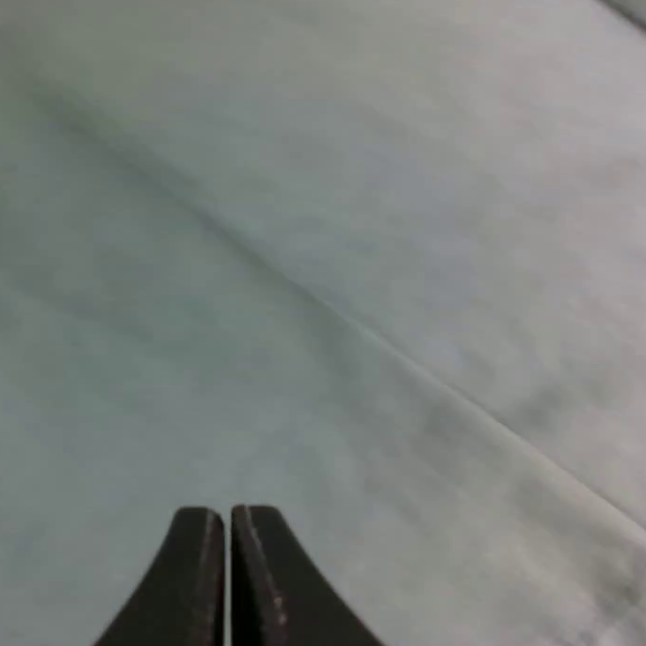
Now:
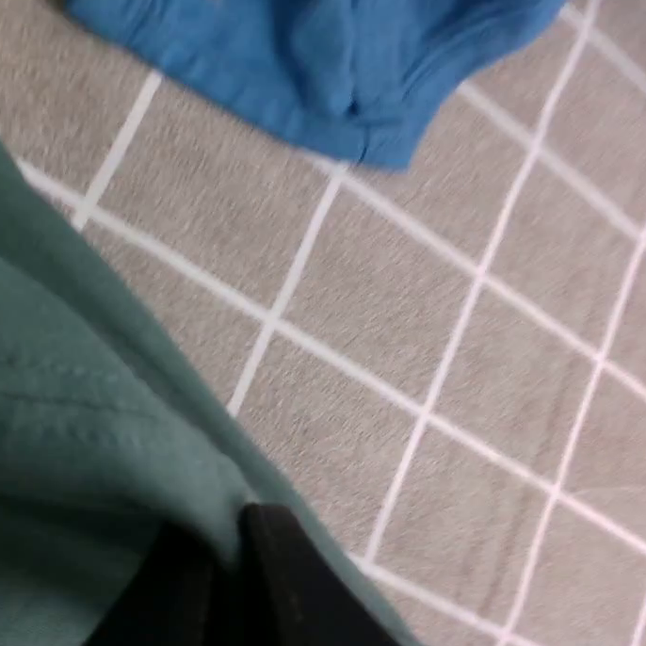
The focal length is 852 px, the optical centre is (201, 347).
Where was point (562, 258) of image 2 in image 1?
out of view
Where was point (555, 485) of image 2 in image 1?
out of view
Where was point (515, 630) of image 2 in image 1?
out of view
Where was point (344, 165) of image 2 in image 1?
out of view
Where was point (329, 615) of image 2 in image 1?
on the gripper
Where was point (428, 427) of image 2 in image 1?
out of view
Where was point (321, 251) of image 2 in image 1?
out of view
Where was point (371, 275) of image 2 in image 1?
out of view
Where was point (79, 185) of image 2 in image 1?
out of view
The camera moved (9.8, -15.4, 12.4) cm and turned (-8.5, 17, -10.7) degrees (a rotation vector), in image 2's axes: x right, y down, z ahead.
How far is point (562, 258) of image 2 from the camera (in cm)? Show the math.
Match in image 1: out of view, so can't triangulate
Depth by eye ≈ 25.3 cm
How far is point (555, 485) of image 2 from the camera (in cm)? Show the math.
Match in image 1: out of view, so can't triangulate
Depth by eye ≈ 25.4 cm
